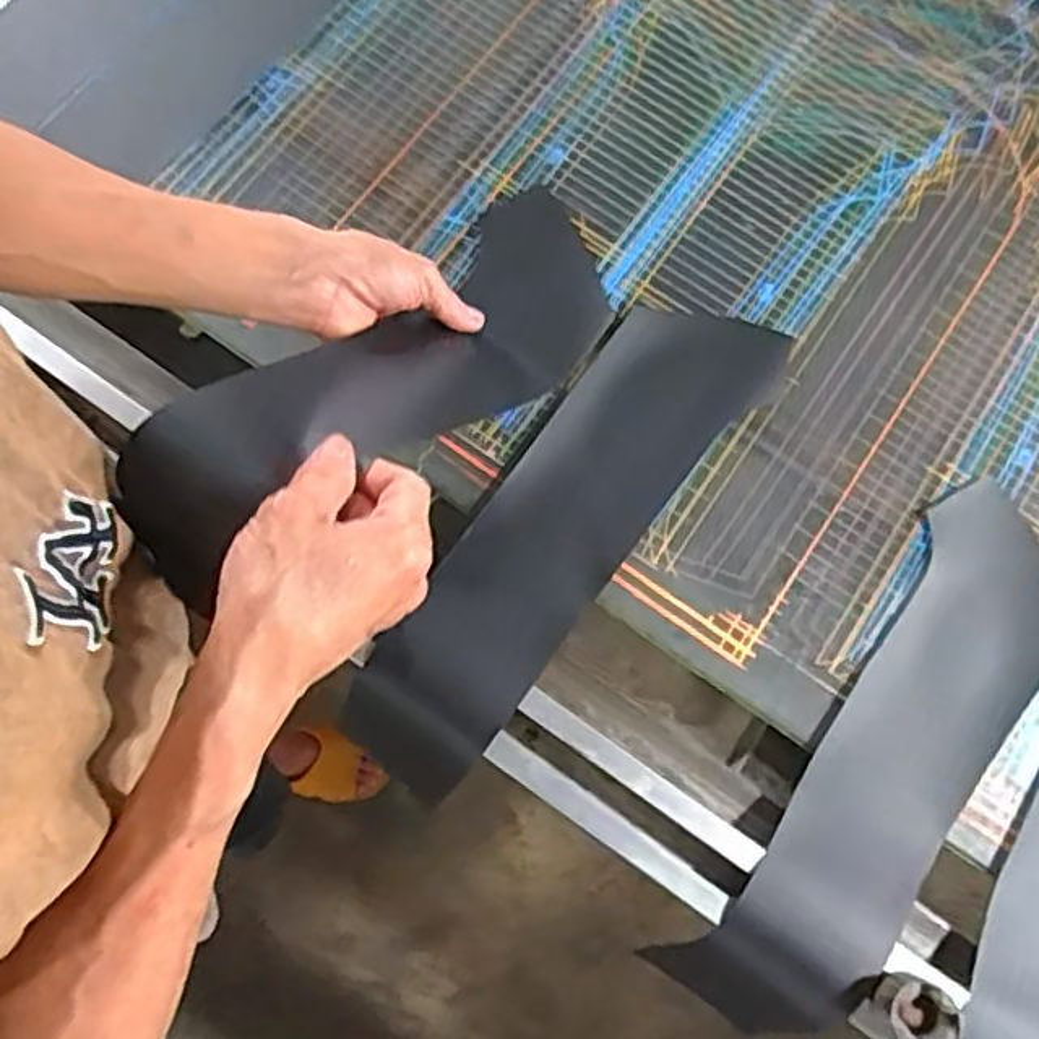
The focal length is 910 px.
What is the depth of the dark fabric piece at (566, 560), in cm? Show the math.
Edges: (729, 319), (374, 758)
True size: about 37.5 cm
Apparent size = sqrt((729 - 374)^2 + (758 - 319)^2) = 565 px
Distance from the camera = focal length * true size / apparent size = 910 * 37.5 / 565 = 60.4 cm
